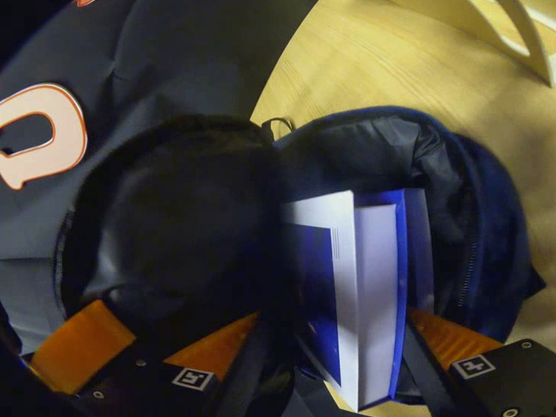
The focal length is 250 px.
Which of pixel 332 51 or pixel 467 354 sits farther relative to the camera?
pixel 332 51

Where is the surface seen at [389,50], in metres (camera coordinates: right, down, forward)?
(0.111, -0.200, 0.190)

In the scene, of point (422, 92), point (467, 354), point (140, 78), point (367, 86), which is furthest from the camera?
point (140, 78)

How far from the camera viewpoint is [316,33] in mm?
294

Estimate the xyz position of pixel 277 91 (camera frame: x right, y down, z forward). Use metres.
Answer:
(-0.010, -0.256, 0.421)

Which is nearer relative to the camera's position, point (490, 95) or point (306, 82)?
point (490, 95)

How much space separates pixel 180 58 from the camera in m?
0.317

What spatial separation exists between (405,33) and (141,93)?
427mm

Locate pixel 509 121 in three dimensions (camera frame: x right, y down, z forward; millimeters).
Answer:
(165, -76, 104)

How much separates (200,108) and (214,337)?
1.606 ft

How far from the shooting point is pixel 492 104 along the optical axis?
0.371 ft

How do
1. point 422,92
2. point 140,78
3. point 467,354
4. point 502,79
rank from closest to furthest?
1. point 467,354
2. point 502,79
3. point 422,92
4. point 140,78

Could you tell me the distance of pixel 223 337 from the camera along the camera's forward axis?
10.7 centimetres

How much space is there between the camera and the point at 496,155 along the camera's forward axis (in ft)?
0.400

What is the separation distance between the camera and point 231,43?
0.330m

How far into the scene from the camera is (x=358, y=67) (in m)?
0.237

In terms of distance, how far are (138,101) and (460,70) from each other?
1.608 feet

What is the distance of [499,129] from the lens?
11.5cm

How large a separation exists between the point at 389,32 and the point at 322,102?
149mm

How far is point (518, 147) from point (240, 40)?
17.36 inches

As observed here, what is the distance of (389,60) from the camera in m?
0.194

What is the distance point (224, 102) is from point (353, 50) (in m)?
0.316

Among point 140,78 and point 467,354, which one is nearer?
point 467,354
